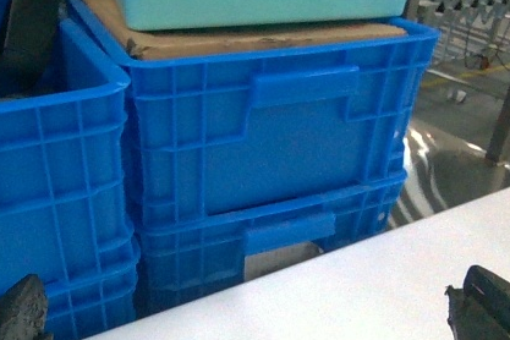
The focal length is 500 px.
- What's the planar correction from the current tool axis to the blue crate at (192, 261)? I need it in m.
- You'd move 0.023 metres left and 0.247 metres down.
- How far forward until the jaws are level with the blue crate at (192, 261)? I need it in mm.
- Roughly 307 millimetres.
